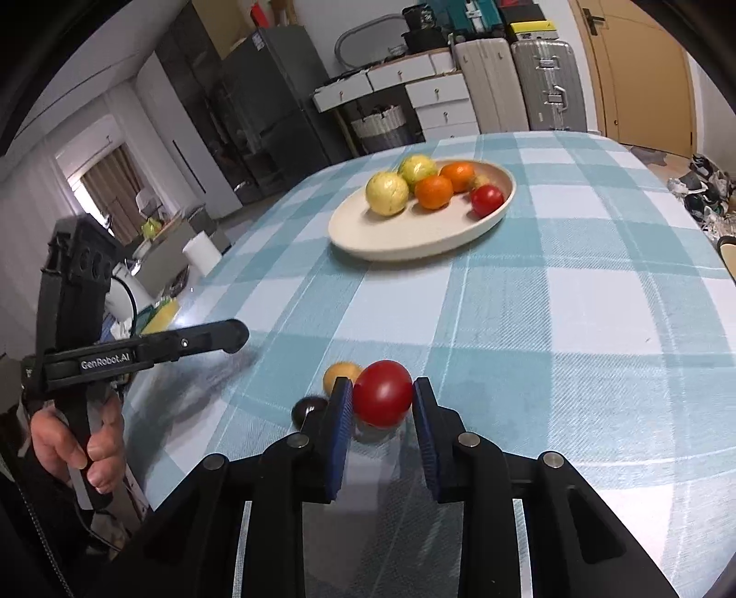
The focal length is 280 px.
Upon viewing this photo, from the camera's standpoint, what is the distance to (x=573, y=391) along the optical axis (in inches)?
4.68

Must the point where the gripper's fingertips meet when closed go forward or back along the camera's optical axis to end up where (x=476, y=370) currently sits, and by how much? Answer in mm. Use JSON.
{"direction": "forward", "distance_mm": 21}

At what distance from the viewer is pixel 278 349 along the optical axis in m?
0.222

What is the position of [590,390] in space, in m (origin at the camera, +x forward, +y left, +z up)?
(0.115, -0.109, -0.038)

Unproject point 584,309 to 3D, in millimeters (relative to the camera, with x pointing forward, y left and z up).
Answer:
(145, -128, 6)

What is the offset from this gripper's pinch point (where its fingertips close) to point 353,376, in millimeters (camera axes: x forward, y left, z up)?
(22, 16, 5)

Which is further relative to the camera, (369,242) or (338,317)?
(369,242)

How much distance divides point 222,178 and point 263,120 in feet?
3.293

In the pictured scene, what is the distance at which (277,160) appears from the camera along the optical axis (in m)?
1.853

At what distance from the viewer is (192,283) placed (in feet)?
2.306

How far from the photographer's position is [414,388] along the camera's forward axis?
0.112 metres

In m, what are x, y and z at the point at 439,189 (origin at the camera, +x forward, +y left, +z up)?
(0.250, -0.056, 0.126)

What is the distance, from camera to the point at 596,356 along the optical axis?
12.4cm

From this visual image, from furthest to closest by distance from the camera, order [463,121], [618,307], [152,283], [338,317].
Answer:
[463,121], [152,283], [338,317], [618,307]

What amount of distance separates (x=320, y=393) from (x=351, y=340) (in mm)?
44

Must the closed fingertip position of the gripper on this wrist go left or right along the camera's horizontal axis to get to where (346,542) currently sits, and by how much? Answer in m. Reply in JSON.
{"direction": "left", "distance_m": 0.019}

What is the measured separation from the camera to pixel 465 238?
7.94 inches

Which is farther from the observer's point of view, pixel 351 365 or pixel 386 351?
pixel 386 351

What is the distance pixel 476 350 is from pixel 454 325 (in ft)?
0.080

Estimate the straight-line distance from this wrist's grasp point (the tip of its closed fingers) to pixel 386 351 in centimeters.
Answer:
5.5

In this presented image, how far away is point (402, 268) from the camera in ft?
0.767

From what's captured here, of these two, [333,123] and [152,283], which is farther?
[333,123]

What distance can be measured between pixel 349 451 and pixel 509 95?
5.443ft

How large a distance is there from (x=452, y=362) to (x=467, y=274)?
0.250ft

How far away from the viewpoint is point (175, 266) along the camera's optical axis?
3.134 ft

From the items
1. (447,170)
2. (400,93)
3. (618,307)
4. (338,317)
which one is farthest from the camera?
(400,93)

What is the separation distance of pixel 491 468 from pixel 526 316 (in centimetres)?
12.4
